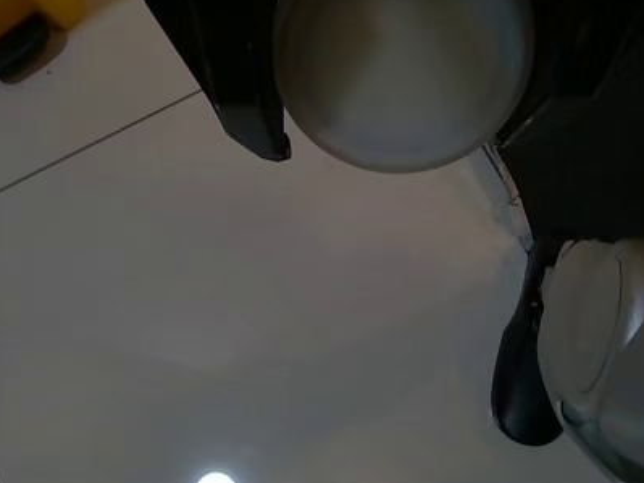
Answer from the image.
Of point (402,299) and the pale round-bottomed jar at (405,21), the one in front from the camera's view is the pale round-bottomed jar at (405,21).
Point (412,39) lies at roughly 8 cm from the camera.
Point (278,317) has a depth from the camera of 61 cm.
